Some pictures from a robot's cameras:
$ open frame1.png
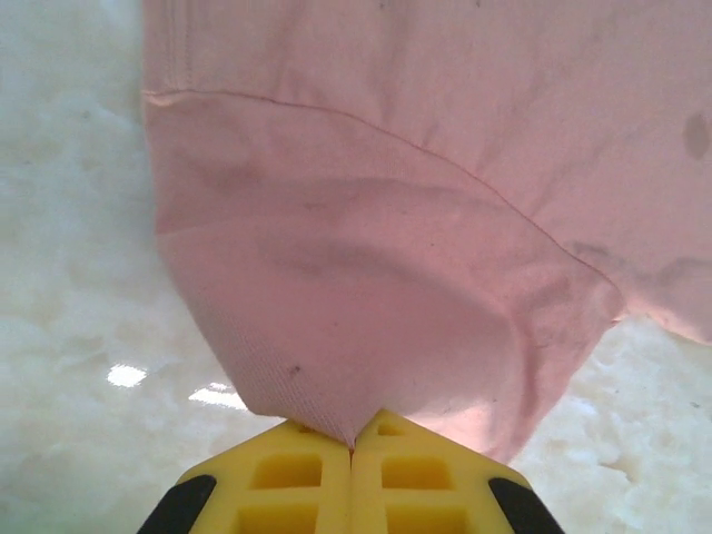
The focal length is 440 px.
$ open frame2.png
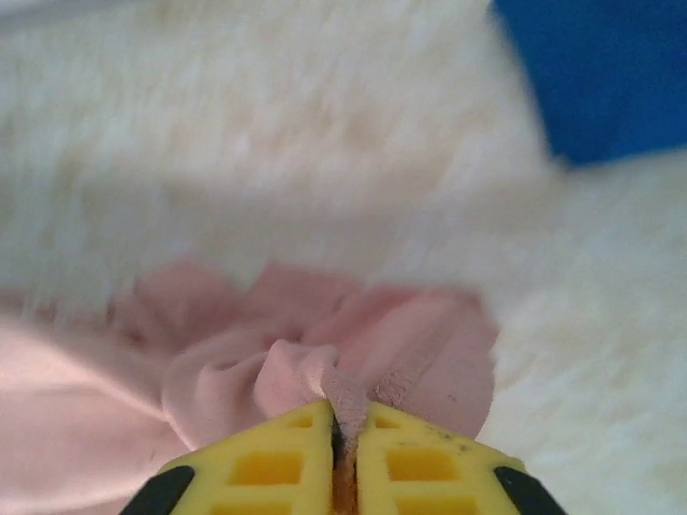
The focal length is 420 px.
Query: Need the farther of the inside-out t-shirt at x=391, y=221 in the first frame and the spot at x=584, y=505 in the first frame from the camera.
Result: the spot at x=584, y=505 in the first frame
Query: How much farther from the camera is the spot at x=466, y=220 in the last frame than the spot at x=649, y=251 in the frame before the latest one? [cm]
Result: 7.1 cm
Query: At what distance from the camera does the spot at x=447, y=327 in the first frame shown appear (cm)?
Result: 18.4 cm
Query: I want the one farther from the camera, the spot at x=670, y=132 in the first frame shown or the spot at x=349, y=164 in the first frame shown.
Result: the spot at x=670, y=132 in the first frame shown
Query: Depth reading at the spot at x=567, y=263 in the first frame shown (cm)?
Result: 20.2 cm
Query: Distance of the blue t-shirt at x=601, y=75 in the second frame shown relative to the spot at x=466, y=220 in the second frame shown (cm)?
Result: 11.8 cm
